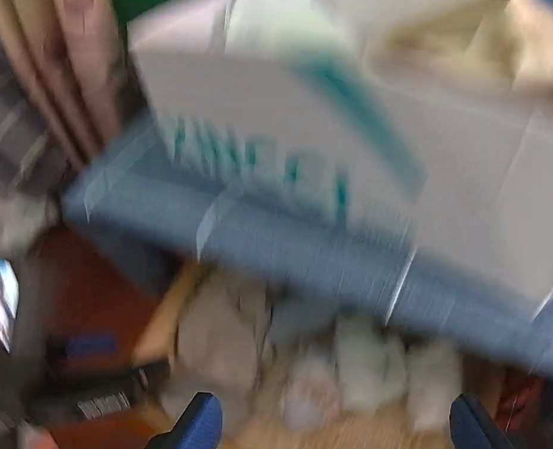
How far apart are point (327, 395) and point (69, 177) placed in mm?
972

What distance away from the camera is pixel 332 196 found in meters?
0.207

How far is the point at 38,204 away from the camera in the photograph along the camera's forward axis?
97.5 centimetres

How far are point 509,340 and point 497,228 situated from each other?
5.9 cm

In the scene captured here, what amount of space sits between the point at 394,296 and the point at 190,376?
0.294 m

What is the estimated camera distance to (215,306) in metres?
0.405

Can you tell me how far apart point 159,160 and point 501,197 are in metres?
0.248

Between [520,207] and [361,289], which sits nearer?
[520,207]

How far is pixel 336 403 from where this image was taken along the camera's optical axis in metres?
0.325

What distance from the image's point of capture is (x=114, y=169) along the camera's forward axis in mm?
296

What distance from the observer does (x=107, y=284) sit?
2.899ft

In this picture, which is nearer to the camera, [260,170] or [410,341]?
[260,170]

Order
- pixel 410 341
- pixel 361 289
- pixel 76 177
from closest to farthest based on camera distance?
pixel 361 289
pixel 410 341
pixel 76 177

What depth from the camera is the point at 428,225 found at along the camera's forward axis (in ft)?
0.571

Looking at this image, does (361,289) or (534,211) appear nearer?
(534,211)

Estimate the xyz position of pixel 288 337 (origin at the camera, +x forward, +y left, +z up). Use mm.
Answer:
(389, -12, -124)

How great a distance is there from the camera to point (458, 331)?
162 millimetres

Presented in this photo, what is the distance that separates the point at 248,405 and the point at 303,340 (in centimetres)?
9.7

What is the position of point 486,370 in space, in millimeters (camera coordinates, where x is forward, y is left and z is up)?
(324, -226, -152)

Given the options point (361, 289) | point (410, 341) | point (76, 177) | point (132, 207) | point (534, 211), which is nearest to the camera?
point (534, 211)

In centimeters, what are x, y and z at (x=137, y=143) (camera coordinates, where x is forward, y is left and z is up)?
(31.4, 12.8, 7.8)

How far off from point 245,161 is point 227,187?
27 mm

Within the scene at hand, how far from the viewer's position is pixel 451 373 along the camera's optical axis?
309mm
